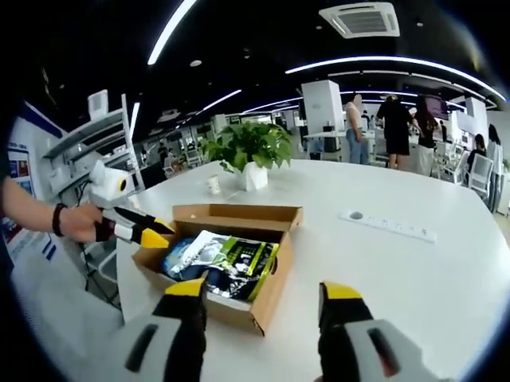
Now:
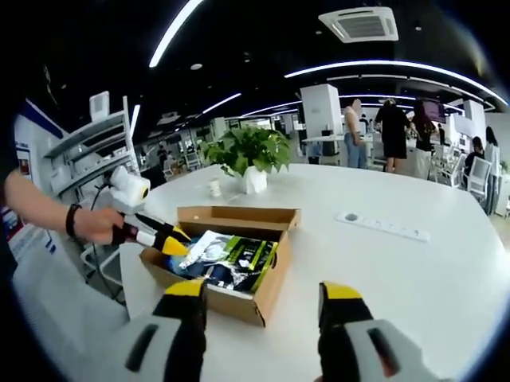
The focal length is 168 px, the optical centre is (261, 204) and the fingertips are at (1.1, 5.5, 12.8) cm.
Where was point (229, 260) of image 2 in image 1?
[225, 263]
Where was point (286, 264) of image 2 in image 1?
[287, 267]
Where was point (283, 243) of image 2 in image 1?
[284, 244]
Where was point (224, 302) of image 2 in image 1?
[220, 311]
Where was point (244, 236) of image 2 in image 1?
[242, 237]
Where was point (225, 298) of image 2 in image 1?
[221, 308]
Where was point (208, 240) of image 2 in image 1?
[203, 241]
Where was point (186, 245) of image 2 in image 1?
[180, 245]
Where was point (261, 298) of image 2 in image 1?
[261, 305]
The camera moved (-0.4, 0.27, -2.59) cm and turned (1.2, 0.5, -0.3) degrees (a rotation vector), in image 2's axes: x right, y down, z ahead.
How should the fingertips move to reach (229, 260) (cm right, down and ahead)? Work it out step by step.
In image 1: (225, 263)
Lens distortion: small
Without the rotation = (225, 263) rotated by (-1.2, -0.5, 0.3) degrees = (223, 267)
Parallax in y = 267 - 260 = 7 px, too small to triangulate
Depth by eye ≈ 27.0 cm
Right of the camera ≈ -5.4 cm
Down from the camera ≈ 9.5 cm
From the fingertips = (right, down, depth) - fingertips = (-5.4, 9.5, 27.0) - (1.1, 5.5, 12.8) = (-6.5, 4.0, 14.2) cm
Would the fingertips close on that exact spot? no
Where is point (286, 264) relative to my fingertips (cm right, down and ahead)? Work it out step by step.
In image 1: (287, 267)
Lens distortion: small
Without the rotation = (287, 267) rotated by (-1.2, -0.5, 0.3) degrees = (285, 271)
Parallax in y = 271 - 264 = 7 px, too small to triangulate
Depth by eye ≈ 30.8 cm
Right of the camera ≈ 4.8 cm
Down from the camera ≈ 11.7 cm
From the fingertips = (right, down, depth) - fingertips = (4.8, 11.7, 30.8) - (1.1, 5.5, 12.8) = (3.7, 6.2, 18.0) cm
Would the fingertips close on that exact spot? no
